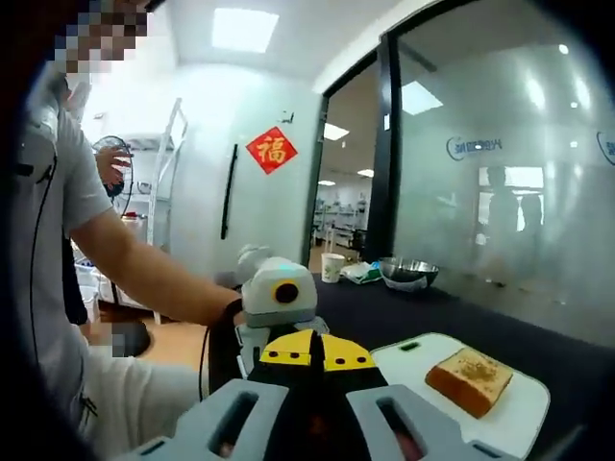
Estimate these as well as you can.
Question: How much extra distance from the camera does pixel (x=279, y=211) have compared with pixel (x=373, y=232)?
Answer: Approx. 0.72 metres

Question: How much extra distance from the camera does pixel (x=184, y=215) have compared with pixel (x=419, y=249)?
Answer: Approx. 0.66 metres

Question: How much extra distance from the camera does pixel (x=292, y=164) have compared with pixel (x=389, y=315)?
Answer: Approx. 1.25 metres

